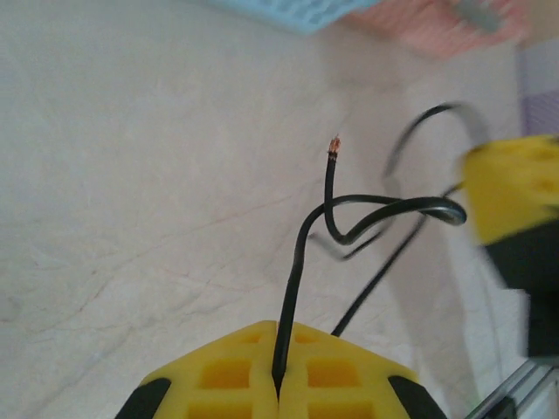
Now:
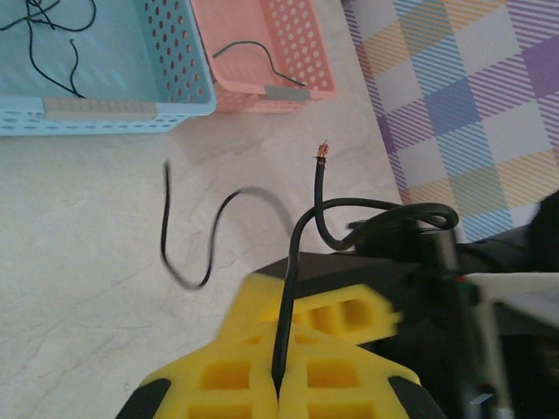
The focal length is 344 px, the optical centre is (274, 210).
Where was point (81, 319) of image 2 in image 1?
[164, 259]
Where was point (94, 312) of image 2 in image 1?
[182, 255]
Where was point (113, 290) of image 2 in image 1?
[210, 229]
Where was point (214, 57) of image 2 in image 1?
out of view
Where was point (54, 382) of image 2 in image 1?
[116, 341]
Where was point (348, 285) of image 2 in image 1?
moved
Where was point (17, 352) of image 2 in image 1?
[75, 285]
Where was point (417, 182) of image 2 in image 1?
hidden
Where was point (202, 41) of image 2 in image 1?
out of view
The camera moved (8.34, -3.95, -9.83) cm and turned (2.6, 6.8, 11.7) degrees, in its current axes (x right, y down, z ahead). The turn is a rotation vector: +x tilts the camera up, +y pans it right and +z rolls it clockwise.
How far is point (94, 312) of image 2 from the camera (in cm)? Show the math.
Match in image 1: (182, 255)
Lens distortion: small
Corrected for the turn = (182, 255) rotated by (-2.6, -6.8, -11.7) degrees = (149, 296)
Shift in x = 149 - 94 = 55 px
Pixels from centre = 149 - 274 = -125 px
Depth = (focal length * move right - pixels from centre * move ahead) / shift = (344 * 8.34 - (-125) * (-9.83)) / 55 = (2868.96 - 1228.75) / 55 = 1640.21 / 55 = 29.8 cm
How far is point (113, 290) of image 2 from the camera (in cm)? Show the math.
Match in image 1: (210, 229)
Lens distortion: small
Corrected for the turn = (210, 229) rotated by (-2.6, -6.8, -11.7) degrees = (174, 263)
Shift in x = 174 - 113 = 61 px
Pixels from centre = 174 - 274 = -100 px
Depth = (focal length * move right - pixels from centre * move ahead) / shift = (344 * 8.34 - (-100) * (-9.83)) / 61 = (2868.96 - 983) / 61 = 1885.96 / 61 = 30.9 cm
